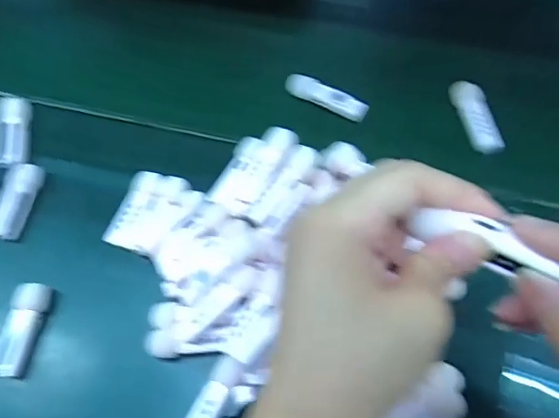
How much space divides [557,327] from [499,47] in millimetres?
994

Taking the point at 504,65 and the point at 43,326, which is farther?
the point at 504,65

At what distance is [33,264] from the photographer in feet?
1.319

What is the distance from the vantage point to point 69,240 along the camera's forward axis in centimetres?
42.1

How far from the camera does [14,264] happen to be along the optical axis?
1.297ft

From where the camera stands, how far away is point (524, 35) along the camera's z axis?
0.989 metres

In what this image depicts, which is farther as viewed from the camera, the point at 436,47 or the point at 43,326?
the point at 436,47

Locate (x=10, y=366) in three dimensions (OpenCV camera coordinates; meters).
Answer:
(-0.184, 0.108, 0.336)

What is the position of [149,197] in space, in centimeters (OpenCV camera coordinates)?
(-10.0, -0.8, 37.7)

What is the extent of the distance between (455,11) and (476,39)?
0.072 m

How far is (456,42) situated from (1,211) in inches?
37.13

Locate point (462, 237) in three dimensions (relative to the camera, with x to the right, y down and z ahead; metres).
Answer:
(0.064, 0.010, 0.172)

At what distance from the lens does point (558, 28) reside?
0.956 meters

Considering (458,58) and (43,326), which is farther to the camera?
(458,58)

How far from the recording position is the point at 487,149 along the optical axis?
15.69 inches

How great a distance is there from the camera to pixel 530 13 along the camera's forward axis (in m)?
0.960

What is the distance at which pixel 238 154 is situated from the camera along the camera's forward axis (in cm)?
38.2

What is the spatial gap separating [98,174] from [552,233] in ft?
1.326

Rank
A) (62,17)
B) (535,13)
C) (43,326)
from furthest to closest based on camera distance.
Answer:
(535,13)
(62,17)
(43,326)

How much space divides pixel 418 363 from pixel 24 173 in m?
0.359

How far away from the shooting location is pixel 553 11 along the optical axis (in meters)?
0.943

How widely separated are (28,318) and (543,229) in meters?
0.335

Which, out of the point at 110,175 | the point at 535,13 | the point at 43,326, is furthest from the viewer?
the point at 535,13
